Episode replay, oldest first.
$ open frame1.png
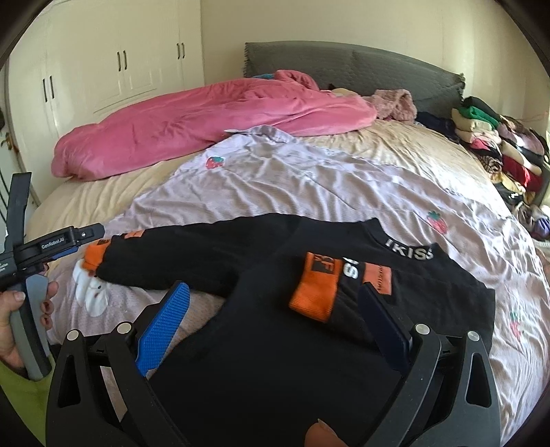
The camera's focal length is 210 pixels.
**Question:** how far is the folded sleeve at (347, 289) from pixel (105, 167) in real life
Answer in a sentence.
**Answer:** A straight line from pixel (105, 167) to the folded sleeve at (347, 289) would be 0.834m long.

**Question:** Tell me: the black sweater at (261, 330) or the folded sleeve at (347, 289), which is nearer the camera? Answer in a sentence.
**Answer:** Comparing the black sweater at (261, 330) and the folded sleeve at (347, 289), the smaller distance from the camera belongs to the black sweater.

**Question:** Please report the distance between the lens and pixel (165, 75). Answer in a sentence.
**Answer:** Along the camera's viewing axis, pixel (165, 75) is 1.667m out.

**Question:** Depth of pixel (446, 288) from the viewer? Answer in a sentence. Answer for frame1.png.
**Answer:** The distance between the lens and pixel (446, 288) is 0.228m.

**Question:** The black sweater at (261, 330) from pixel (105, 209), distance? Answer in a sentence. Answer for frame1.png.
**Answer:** The 3D distance between the black sweater at (261, 330) and pixel (105, 209) comes to 0.511m.

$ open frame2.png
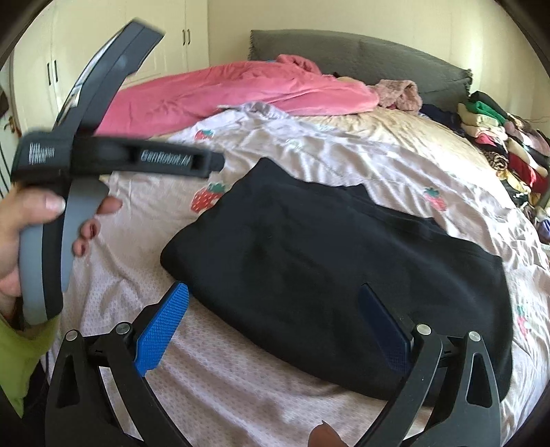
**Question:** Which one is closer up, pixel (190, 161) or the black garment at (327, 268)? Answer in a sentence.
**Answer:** Checking pixel (190, 161) against the black garment at (327, 268), the one with less depth is pixel (190, 161).

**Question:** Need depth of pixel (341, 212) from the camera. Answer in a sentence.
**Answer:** From the lens, pixel (341, 212) is about 0.252m away.

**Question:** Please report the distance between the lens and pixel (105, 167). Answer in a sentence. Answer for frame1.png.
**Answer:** The distance between the camera and pixel (105, 167) comes out to 0.570m.

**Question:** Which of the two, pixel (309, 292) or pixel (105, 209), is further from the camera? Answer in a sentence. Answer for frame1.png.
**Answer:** Of pixel (309, 292) and pixel (105, 209), the one sitting further away is pixel (105, 209).

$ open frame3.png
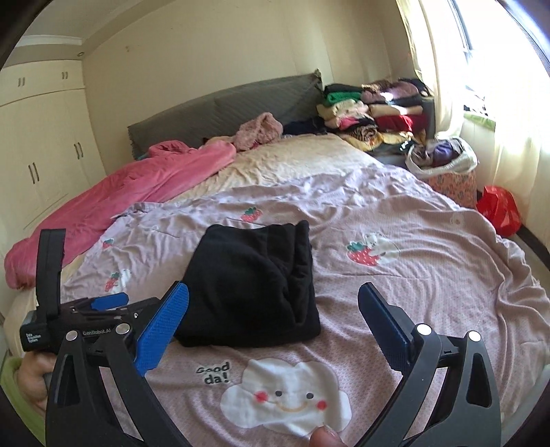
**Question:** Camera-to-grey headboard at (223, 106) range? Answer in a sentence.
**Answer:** The depth of the grey headboard at (223, 106) is 1.834m.

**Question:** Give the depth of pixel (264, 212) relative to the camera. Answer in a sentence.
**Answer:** Pixel (264, 212) sits 0.532m from the camera.

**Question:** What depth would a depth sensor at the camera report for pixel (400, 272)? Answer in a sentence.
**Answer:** Measured from the camera, pixel (400, 272) is 0.276m away.

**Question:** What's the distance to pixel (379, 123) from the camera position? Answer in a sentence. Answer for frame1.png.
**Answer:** Along the camera's viewing axis, pixel (379, 123) is 1.067m out.

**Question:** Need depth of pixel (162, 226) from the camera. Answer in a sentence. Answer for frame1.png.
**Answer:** The distance between the lens and pixel (162, 226) is 0.353m.

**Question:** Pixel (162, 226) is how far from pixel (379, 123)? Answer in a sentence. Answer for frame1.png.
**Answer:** A string stretched from pixel (379, 123) to pixel (162, 226) would measure 1.283m.

